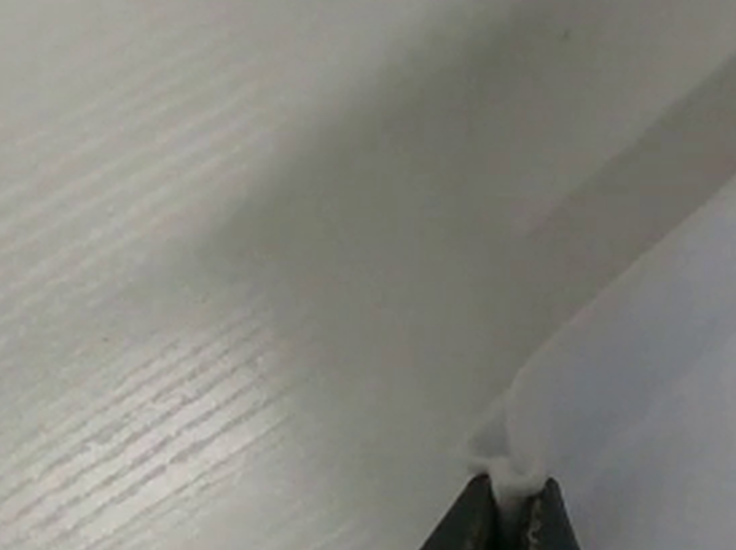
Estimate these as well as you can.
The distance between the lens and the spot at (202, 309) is 20.6 centimetres.
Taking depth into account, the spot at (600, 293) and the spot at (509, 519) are 8.5 centimetres apart.
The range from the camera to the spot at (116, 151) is 20.3 centimetres.
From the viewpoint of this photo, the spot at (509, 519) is 12.5 centimetres away.
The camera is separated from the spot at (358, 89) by 20.1 centimetres.
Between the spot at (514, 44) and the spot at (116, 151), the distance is 7.5 centimetres.
